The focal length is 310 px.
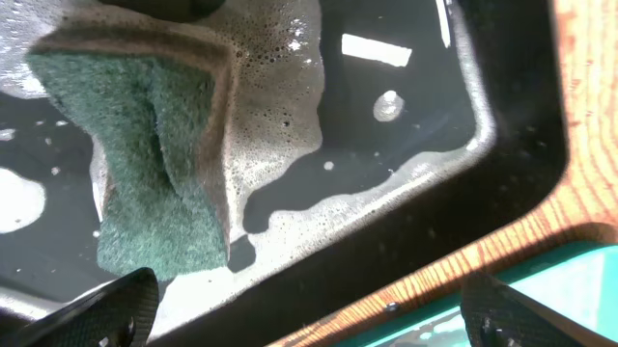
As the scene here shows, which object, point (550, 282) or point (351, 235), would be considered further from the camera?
point (550, 282)

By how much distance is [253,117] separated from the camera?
4.97 inches

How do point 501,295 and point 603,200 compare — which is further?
point 603,200

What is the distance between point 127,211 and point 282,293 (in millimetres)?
95

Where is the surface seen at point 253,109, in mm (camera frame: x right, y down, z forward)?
(-22, -26, 124)

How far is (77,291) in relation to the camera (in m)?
0.17

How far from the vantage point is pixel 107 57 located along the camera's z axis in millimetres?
80

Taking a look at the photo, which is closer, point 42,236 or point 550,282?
point 42,236

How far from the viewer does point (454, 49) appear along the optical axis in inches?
4.79

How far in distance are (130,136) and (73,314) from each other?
0.164 feet

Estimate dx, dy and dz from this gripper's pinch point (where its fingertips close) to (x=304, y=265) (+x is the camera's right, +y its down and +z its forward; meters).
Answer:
(-0.002, 0.017, 0.078)

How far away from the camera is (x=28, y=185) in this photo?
12.9 cm

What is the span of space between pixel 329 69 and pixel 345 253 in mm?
94

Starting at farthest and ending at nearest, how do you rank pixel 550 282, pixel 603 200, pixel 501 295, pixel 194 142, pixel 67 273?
pixel 550 282
pixel 603 200
pixel 67 273
pixel 194 142
pixel 501 295

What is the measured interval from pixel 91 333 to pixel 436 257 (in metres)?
0.13

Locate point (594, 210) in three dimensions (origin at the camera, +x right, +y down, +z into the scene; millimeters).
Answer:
(193, 24, 210)

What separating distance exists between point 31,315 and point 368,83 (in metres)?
0.21

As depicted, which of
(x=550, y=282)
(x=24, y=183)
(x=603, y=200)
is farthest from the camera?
(x=550, y=282)

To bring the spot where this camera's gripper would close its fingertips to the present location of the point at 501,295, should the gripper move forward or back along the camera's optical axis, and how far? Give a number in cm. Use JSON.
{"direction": "back", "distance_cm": 2.0}

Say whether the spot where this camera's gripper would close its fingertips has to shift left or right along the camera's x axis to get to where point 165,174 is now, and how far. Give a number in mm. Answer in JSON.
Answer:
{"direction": "left", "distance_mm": 47}

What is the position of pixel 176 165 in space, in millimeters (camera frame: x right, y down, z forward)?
(-45, -3, 104)

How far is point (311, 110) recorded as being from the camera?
0.421 ft

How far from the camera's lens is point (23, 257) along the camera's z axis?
0.15m

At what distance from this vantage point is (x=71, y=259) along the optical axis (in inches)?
6.13

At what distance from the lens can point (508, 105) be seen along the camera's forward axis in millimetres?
124

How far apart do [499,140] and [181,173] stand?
0.448 feet

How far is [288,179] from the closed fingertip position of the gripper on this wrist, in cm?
6.1
